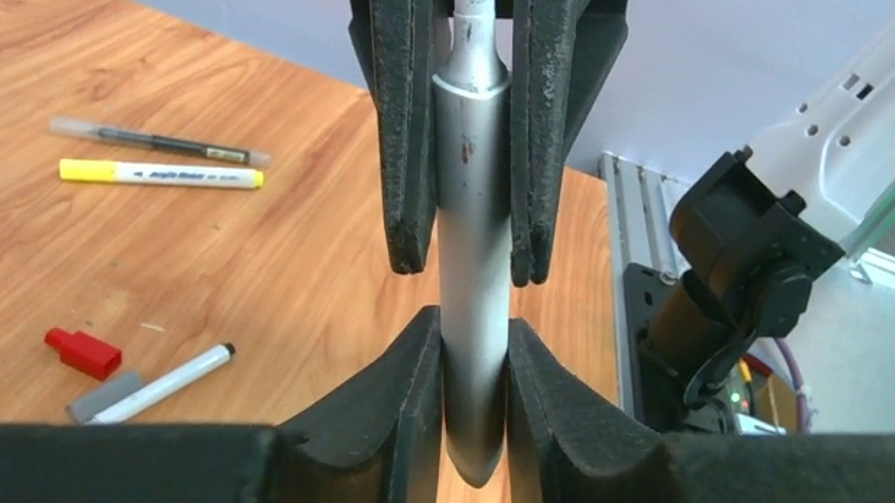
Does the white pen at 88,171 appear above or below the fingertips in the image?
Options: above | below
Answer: above
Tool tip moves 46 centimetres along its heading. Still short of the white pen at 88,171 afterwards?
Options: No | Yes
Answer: No
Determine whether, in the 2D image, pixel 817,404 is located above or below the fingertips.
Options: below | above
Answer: below
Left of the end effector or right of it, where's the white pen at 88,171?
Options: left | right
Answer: left
